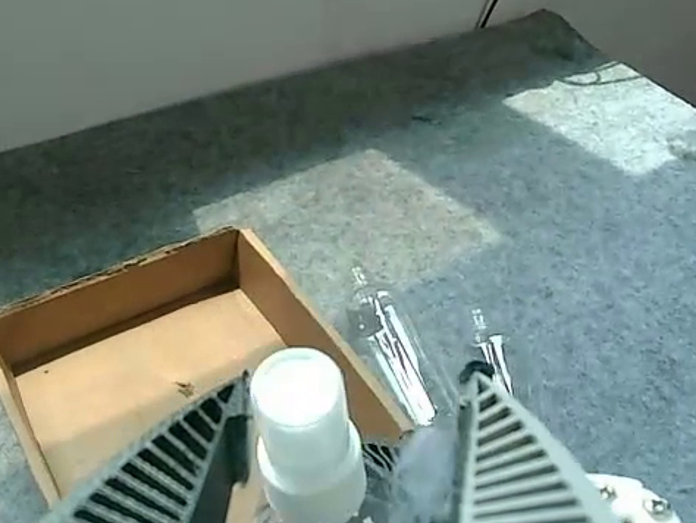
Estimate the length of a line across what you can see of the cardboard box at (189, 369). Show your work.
True span ≈ 15.5 cm
Edges: (13, 425), (329, 326)
Span in pixels = √((329 - 13)² + (425 - 326)²) = 331 px
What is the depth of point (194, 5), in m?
0.47
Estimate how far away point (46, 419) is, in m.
0.33
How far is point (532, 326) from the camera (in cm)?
40.3
